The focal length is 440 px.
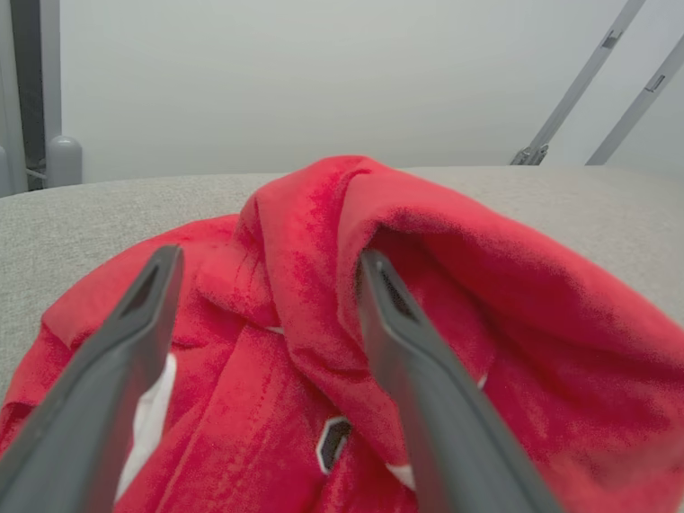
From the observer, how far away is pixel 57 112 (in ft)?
1.525

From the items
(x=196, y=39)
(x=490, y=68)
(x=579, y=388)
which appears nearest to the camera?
(x=579, y=388)

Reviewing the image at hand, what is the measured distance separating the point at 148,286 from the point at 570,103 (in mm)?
1211

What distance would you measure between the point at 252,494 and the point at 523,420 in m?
0.072

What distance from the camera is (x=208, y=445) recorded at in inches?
4.41

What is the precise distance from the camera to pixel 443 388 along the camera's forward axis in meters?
0.073

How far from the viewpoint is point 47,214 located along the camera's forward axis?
25.7 centimetres

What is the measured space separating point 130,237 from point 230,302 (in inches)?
5.96

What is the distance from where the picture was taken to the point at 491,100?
0.935 metres

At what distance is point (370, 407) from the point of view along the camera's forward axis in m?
0.115

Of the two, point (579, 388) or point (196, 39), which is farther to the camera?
point (196, 39)

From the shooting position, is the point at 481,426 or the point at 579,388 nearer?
the point at 481,426

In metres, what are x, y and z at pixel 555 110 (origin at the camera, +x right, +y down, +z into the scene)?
(0.505, -0.349, 1.111)

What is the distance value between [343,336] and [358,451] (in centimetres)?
3.3

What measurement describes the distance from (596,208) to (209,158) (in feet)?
1.637

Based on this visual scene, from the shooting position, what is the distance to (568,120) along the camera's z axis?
3.672ft

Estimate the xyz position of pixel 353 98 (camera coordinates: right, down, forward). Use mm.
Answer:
(18, -259, 718)

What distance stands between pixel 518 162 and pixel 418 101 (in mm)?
499

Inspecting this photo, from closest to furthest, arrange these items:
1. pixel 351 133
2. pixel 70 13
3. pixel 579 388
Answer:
pixel 579 388 → pixel 70 13 → pixel 351 133

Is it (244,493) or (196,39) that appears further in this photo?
(196,39)

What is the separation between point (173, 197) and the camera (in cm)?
30.9

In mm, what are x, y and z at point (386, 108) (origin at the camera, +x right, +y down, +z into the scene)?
(75, -260, 777)

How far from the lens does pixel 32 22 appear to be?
388mm
